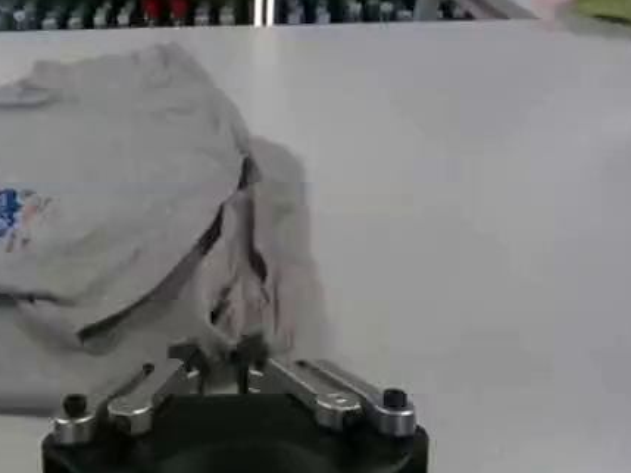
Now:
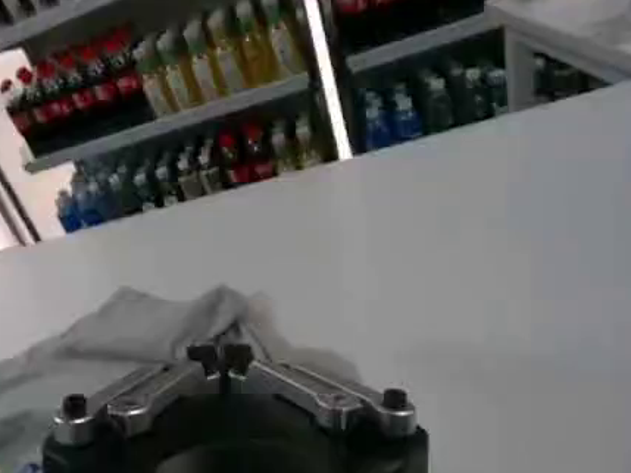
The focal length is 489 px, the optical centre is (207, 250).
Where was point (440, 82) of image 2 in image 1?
[358, 7]
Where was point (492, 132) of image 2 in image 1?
[410, 32]
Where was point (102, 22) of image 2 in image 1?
out of view
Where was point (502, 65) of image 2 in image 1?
[412, 5]
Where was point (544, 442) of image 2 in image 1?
[418, 214]
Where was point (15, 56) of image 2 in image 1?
out of view
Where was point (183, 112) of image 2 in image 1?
out of view
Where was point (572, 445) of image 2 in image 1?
[434, 217]
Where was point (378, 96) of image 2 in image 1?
[302, 4]
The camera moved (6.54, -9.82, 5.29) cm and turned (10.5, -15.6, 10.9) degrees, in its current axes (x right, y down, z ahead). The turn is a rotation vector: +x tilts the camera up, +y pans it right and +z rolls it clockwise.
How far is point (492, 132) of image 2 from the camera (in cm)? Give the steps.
Same point in image 1: (410, 32)
Lens distortion: small
Without the rotation = (410, 32) rotated by (-10.5, 15.6, -10.9) degrees = (523, 59)
Parallax in y = 59 - 132 = -73 px
Pixels from centre = 59 - 250 = -191 px
Depth = (focal length * move down - pixels from centre * move ahead) / parallax = (489 * (-9.82) - (-191) * 5.29) / (-73) = (-4801.98 - (-1010.39)) / (-73) = -3791.59 / (-73) = 51.9 cm
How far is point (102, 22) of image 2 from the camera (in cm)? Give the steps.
Same point in image 1: out of view, so can't triangulate
Depth ~ 153.6 cm
